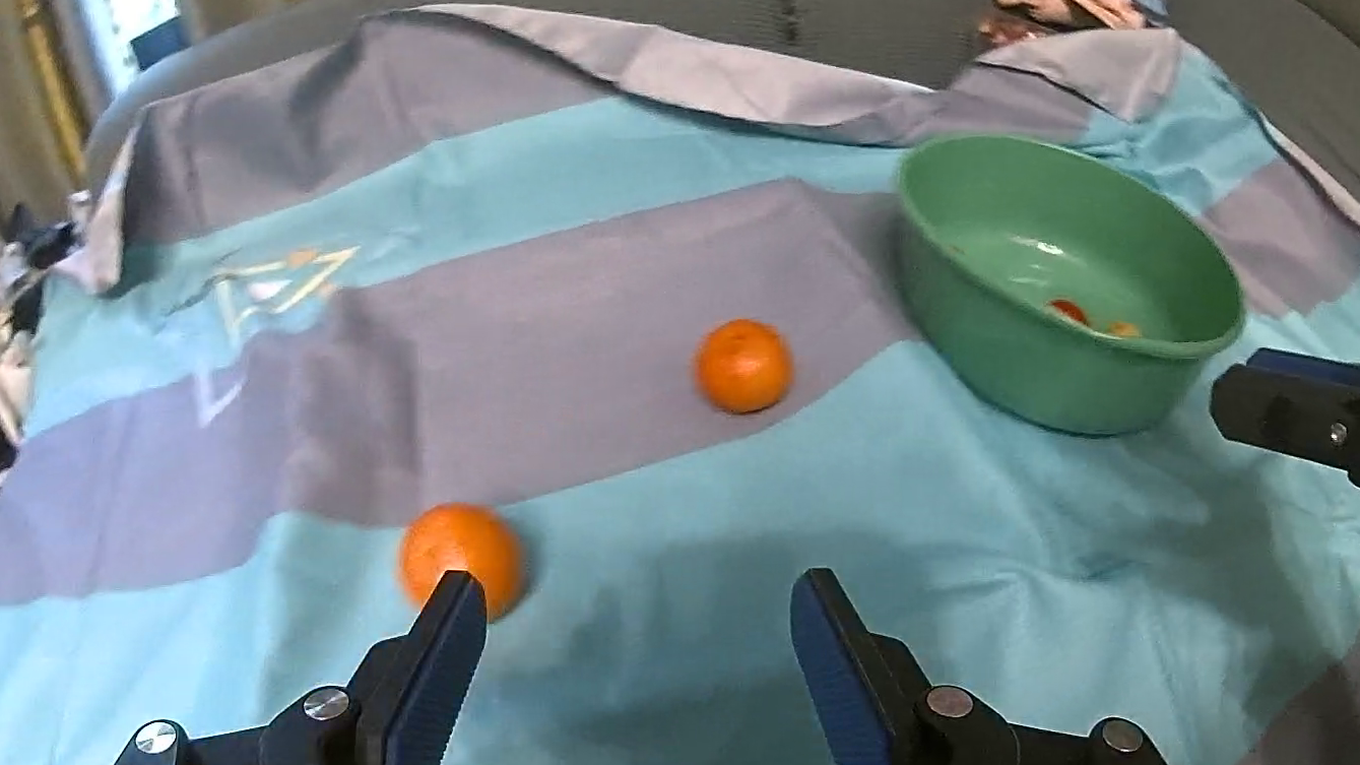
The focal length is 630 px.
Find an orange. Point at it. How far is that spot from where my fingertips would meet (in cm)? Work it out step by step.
Where the fingertips would meet: at (643, 579), depth: about 13.1 cm
Orange: at (740, 366), depth: about 26.4 cm
Forward = object depth - fingertip depth = 26.4 - 13.1 = 13.3 cm
Right of the fingertips: about 4.1 cm
Down from the fingertips: about -5.6 cm
Straight-line distance = sqrt(forward^2 + right^2 + down^2) = sqrt(13.3^2 + 4.1^2 + (-5.6)^2) = 15.0 cm
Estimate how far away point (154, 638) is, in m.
0.212
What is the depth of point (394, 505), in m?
0.260
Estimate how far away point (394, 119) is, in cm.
49.3
